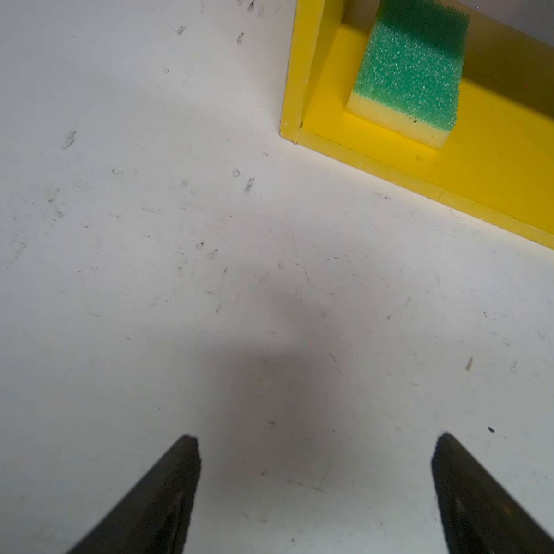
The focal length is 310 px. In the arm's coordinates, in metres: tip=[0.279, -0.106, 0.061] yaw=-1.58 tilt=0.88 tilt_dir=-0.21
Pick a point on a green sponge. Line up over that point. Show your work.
Green sponge: pixel (412, 71)
Where the gripper would land: (287, 433)
Gap right in the picture ≈ 0.070 m
Gap up in the picture ≈ 0.197 m
Picture right, in the arm's axes = (cos(yaw), sin(yaw)) = (cos(-1.58), sin(-1.58)) = (-0.009, -1.000)
Picture up, in the arm's axes = (-sin(yaw), cos(yaw)) = (1.000, -0.009)
Move = gap right × picture right + gap up × picture up = 0.070 × (-0.009, -1.000) + 0.197 × (1.000, -0.009) = (0.196, -0.072) m
Target = tip + move = (0.279, -0.106) + (0.196, -0.072) = (0.475, -0.178) m
Distance to move = √(0.196² + (-0.072)²) = 0.209 m
Lined up already (within 0.02 m)? 0.209 ≥ 0.02, so no
